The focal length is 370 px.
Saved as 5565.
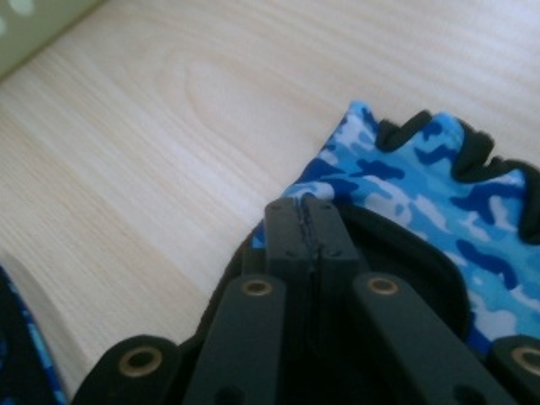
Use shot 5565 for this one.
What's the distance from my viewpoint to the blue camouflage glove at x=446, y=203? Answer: about 0.100 m
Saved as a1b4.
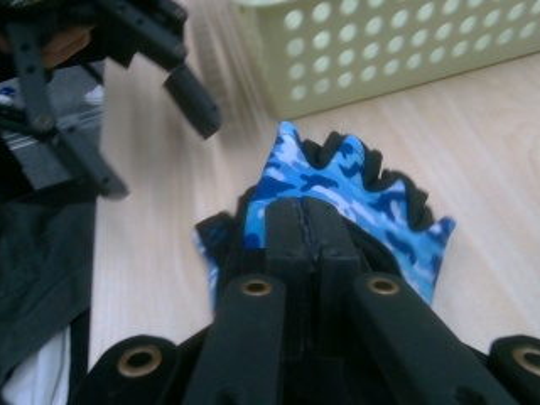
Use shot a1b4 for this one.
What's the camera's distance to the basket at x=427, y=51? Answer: about 0.223 m
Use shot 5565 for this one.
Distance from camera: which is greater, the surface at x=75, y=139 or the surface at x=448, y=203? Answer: the surface at x=75, y=139
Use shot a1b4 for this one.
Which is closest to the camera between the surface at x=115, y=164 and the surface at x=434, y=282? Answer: the surface at x=434, y=282
